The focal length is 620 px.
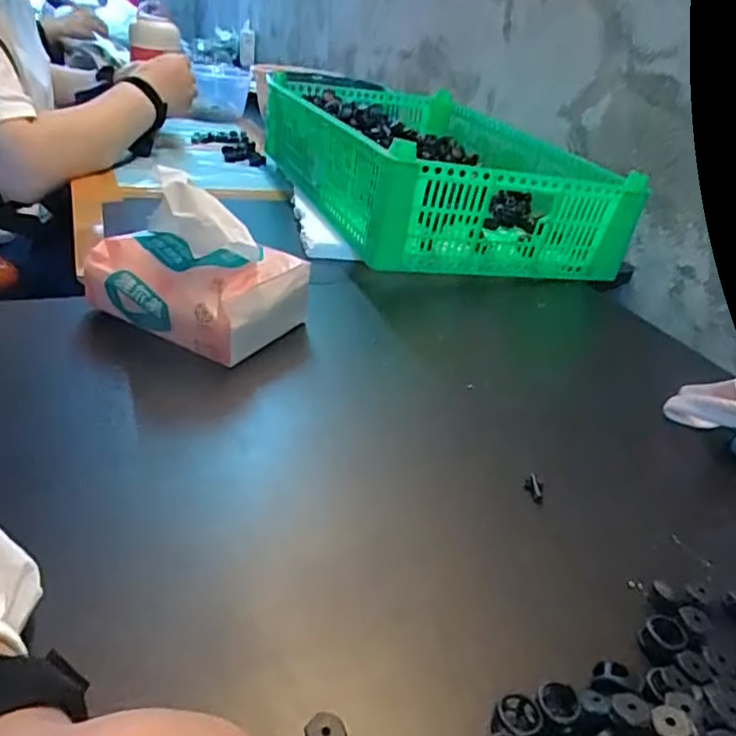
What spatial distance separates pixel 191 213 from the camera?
0.407 meters

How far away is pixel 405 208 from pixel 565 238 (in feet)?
0.607

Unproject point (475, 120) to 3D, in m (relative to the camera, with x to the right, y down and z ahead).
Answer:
(0.151, -0.347, 0.868)

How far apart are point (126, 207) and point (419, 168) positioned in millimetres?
350

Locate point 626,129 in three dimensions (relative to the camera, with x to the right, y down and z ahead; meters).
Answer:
(0.308, -0.284, 0.737)

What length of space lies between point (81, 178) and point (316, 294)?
0.388 m

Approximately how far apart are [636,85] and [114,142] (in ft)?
1.998

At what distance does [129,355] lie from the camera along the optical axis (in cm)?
46.7

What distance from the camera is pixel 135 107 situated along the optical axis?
0.777 m

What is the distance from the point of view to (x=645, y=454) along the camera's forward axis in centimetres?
43.0

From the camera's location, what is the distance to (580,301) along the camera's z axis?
0.603 metres

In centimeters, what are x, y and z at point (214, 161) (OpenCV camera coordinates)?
(-22.8, -30.7, 92.0)

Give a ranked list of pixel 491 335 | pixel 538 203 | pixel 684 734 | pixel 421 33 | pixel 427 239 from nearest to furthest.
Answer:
pixel 684 734
pixel 491 335
pixel 427 239
pixel 538 203
pixel 421 33

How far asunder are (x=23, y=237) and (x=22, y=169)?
220mm

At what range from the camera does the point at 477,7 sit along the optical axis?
3.397ft

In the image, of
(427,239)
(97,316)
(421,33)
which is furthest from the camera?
(421,33)

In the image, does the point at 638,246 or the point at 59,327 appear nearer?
the point at 59,327

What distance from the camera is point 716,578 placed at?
1.010 feet

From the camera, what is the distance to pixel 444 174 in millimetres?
538

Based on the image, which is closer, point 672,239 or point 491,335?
point 491,335

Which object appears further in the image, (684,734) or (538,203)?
(538,203)

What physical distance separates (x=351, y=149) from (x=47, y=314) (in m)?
0.321

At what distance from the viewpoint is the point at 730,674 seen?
25.1cm
